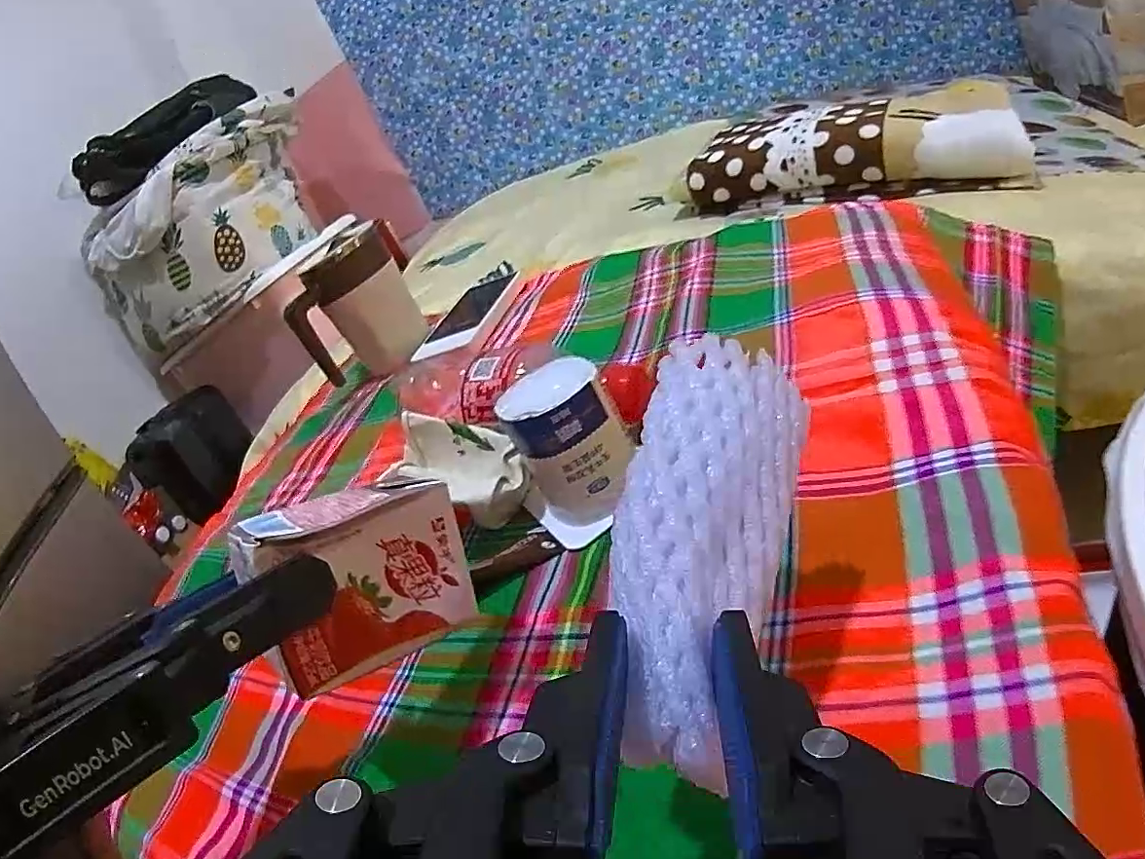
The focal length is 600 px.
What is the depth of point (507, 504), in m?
0.279
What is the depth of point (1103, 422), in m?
0.508
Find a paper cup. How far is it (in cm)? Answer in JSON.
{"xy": [558, 414], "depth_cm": 23.6}
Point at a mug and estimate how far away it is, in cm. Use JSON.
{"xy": [358, 286], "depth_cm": 45.9}
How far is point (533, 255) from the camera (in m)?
0.907
